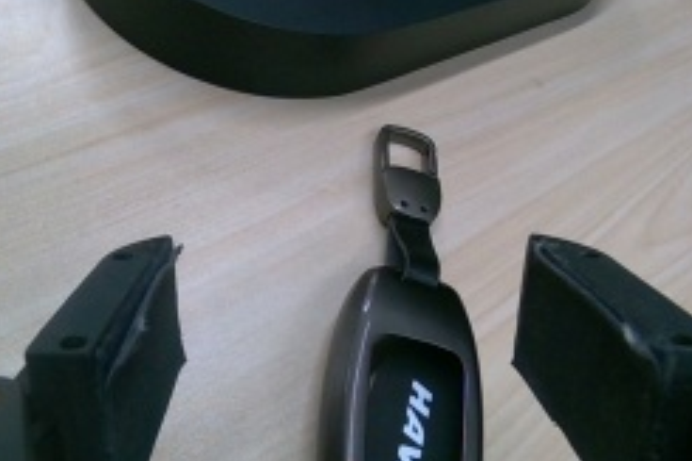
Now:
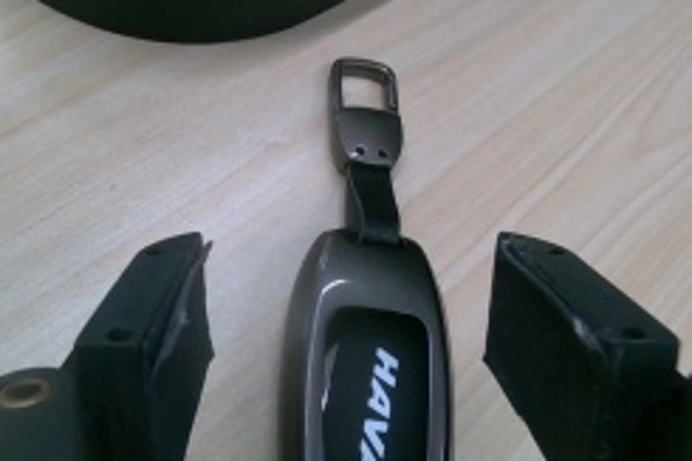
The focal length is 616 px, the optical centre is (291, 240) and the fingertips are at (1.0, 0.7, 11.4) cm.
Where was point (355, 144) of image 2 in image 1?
[400, 197]
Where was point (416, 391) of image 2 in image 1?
[449, 424]
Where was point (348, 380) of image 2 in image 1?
[385, 406]
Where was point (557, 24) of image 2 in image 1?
[575, 125]
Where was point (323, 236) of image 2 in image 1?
[369, 271]
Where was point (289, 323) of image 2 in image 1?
[332, 349]
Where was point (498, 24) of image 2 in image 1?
[524, 118]
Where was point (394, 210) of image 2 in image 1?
[434, 257]
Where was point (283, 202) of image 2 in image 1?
[330, 241]
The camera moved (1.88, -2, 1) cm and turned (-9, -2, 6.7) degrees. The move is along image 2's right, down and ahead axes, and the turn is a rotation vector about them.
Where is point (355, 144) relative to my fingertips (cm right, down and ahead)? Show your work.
In image 1: (400, 197)
Lens distortion: small
With the camera's turn undone = (400, 197) rotated by (9, 2, -6.7) degrees = (414, 83)
Shift in y = 83 - 144 = -61 px
Pixels from centre = 83 - 240 = -157 px
Depth = (focal length * move down - pixels from centre * move ahead) / shift = (616 * (-2) - (-157) * 1) / (-61) = (-1232 - (-157)) / (-61) = -1075 / (-61) = 17.6 cm
Right of the camera = (x - centre x) * depth / focal length = (355 - 291) * 17.6 / 616 = 1.8 cm
Down from the camera = (y - centre y) * depth / focal length = (144 - 240) * 17.6 / 616 = -2.7 cm
From the fingertips = (right, down, depth) - fingertips = (1.8, -2.7, 17.6) - (1.0, 0.7, 11.4) = (0.8, -3.4, 6.2) cm
Is that point where the fingertips would close? no
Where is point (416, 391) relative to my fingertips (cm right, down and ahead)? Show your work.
In image 1: (449, 424)
Lens distortion: small
With the camera's turn undone = (449, 424) rotated by (9, 2, -6.7) degrees = (481, 304)
Shift in y = 304 - 391 = -87 px
Pixels from centre = 304 - 240 = 64 px
Depth = (focal length * move down - pixels from centre * move ahead) / shift = (616 * (-2) - 64 * 1) / (-87) = (-1232 - 64) / (-87) = -1296 / (-87) = 14.9 cm
Right of the camera = (x - centre x) * depth / focal length = (416 - 291) * 14.9 / 616 = 3.0 cm
Down from the camera = (y - centre y) * depth / focal length = (391 - 240) * 14.9 / 616 = 3.7 cm
From the fingertips = (right, down, depth) - fingertips = (3.0, 3.7, 14.9) - (1.0, 0.7, 11.4) = (2.0, 3.0, 3.5) cm
Is that point where the fingertips would close? no
